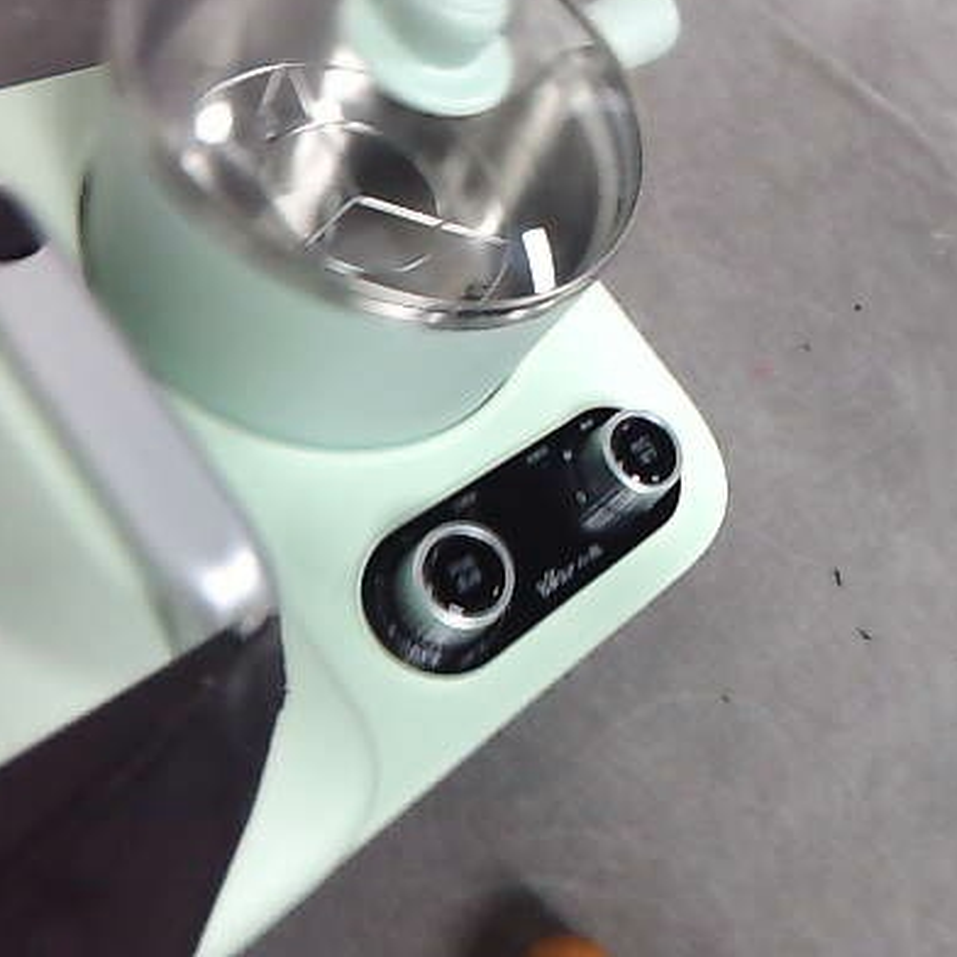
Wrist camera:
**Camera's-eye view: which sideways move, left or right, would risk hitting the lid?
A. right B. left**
B. left

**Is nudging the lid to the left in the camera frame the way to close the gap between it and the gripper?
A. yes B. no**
B. no

